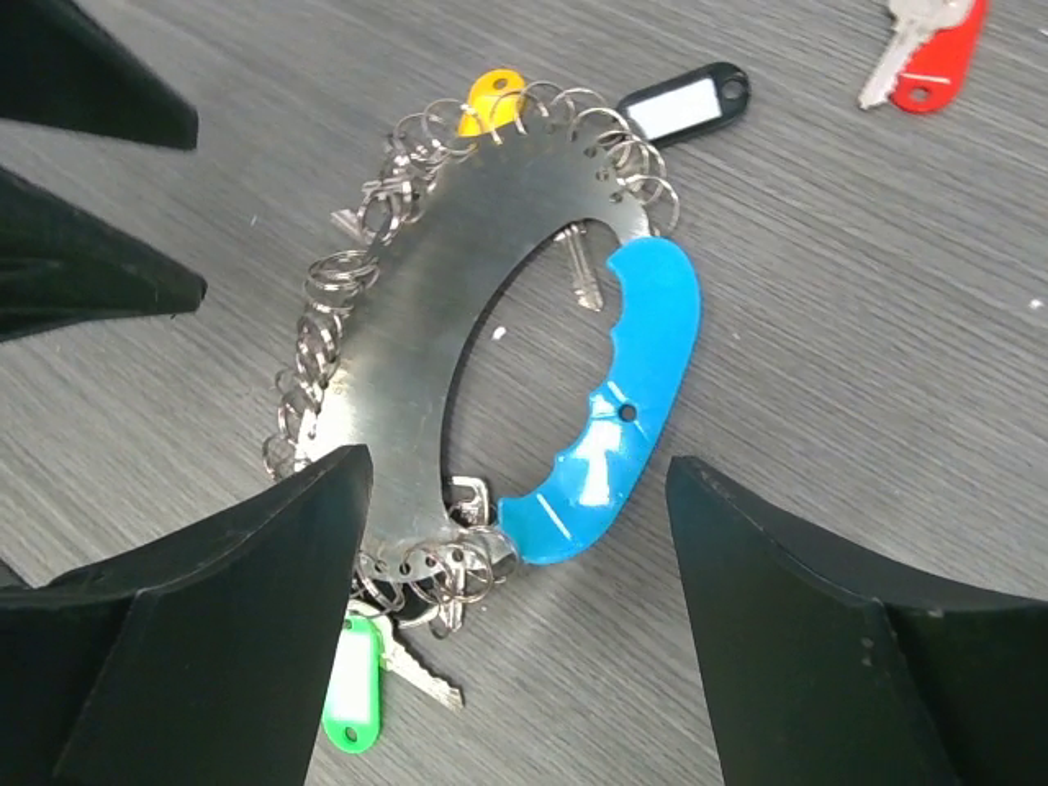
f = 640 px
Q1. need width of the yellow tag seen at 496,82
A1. 19 mm.

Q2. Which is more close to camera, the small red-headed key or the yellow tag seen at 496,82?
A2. The small red-headed key.

